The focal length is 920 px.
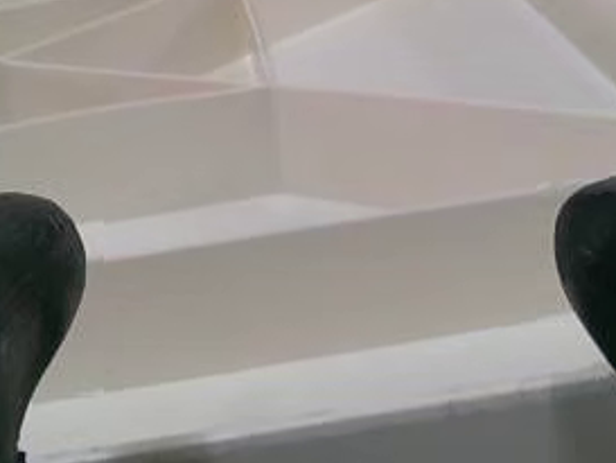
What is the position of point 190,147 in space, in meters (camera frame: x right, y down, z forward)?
(-0.031, -0.023, 0.239)

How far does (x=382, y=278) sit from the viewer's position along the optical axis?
0.576ft

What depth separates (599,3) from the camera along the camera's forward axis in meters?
0.289

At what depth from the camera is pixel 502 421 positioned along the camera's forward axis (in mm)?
154

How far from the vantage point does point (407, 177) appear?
231 mm

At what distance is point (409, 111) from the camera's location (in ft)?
0.750

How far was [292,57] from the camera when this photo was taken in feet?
1.024

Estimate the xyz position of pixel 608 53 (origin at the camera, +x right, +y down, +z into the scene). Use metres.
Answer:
(0.091, -0.055, 0.278)

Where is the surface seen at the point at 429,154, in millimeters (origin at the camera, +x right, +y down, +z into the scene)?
(30, -20, 228)

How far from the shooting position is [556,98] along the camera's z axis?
0.866 ft

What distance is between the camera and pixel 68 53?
28.9cm

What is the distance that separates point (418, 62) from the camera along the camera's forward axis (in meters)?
0.299
